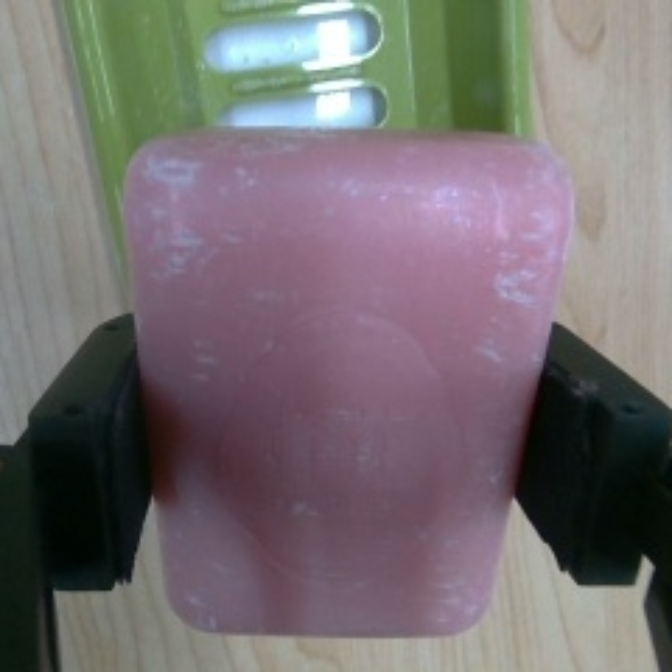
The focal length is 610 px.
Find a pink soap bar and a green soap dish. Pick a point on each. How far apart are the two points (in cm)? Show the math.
Pink soap bar: at (345, 253), depth ≈ 5.9 cm
Green soap dish: at (376, 63), depth ≈ 14.5 cm
Difference across the image ≈ 5.9 cm
Depth difference = 14.5 - 5.9 = 8.6 cm
Straight-line distance = √(difference across the image² + depth difference²) = √(5.9² + 8.6²) = 10.4 cm
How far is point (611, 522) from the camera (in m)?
0.07
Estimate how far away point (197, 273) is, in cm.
6.1
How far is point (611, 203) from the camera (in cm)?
17.3
